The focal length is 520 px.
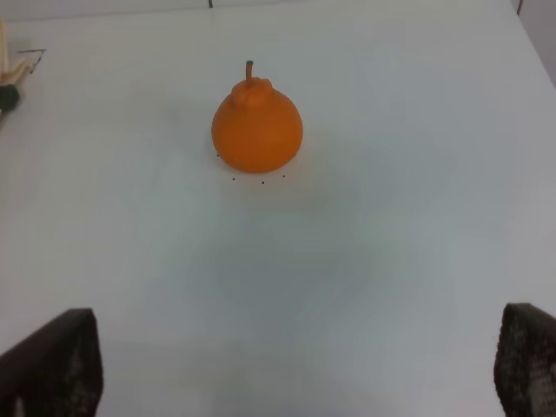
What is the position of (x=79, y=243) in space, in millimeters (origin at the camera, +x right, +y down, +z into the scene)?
(-165, 27, 442)

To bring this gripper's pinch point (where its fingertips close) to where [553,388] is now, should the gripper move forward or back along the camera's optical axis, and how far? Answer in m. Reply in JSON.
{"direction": "back", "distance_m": 0.021}

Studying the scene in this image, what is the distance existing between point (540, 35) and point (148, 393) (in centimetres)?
59.9

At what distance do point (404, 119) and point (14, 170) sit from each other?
380mm

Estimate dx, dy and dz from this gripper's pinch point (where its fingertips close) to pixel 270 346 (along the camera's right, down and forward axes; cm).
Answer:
(-0.8, 6.3, 24.4)

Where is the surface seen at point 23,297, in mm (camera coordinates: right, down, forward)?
(-197, 67, 411)

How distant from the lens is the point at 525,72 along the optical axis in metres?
0.537

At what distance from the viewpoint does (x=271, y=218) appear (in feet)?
1.444

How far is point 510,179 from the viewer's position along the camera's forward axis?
0.444 m

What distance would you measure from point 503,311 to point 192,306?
221 millimetres

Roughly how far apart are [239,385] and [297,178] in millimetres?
193

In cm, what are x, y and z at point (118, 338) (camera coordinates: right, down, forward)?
(-11.3, 9.1, 37.9)

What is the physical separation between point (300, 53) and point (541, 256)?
0.341 metres

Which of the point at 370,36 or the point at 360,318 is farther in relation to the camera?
the point at 370,36

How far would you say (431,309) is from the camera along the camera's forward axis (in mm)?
371

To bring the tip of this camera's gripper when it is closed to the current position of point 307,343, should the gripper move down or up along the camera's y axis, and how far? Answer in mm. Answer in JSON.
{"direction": "down", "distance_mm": 60}

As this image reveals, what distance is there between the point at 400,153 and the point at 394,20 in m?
0.229

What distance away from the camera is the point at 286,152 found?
0.455 meters

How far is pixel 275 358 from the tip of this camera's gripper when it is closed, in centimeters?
24.8

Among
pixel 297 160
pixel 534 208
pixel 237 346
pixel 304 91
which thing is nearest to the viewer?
pixel 237 346

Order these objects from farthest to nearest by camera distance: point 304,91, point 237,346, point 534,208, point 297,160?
point 304,91, point 297,160, point 534,208, point 237,346

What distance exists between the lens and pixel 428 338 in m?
0.357

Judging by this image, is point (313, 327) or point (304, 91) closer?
point (313, 327)

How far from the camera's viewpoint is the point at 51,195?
1.583 ft

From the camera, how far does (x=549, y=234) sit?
0.405m

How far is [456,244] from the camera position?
40.6 centimetres

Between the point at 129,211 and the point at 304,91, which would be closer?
the point at 129,211
